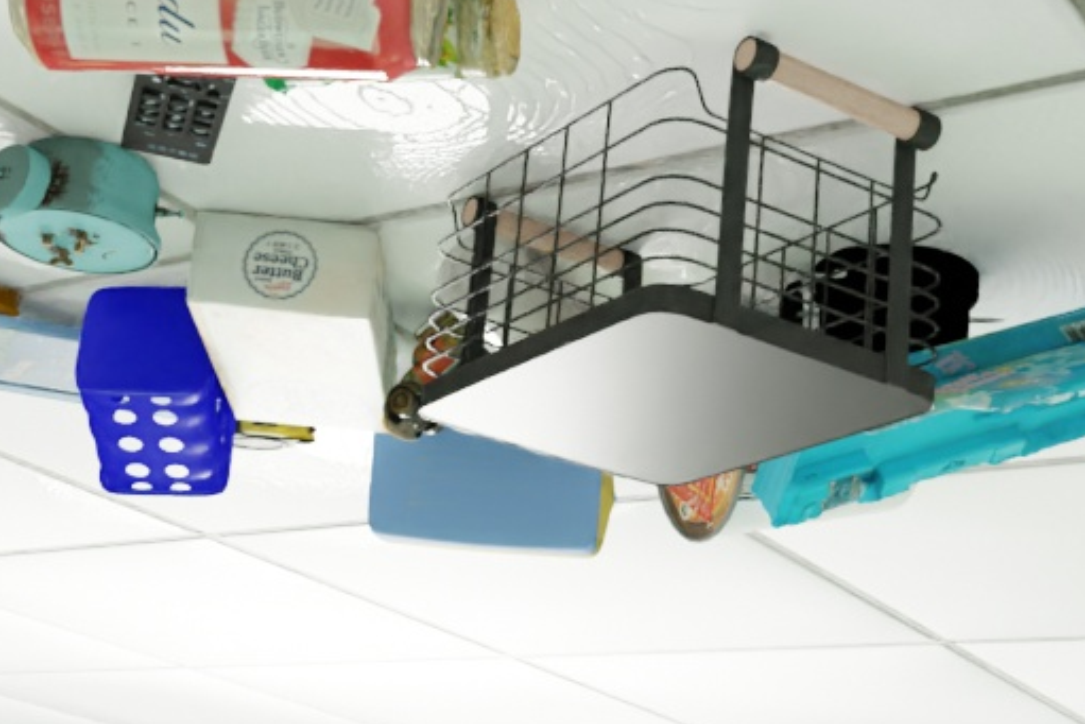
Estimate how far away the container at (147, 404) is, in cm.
120.9
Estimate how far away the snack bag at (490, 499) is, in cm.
135.9
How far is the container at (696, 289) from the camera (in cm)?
92.8
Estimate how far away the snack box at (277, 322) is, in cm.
115.6
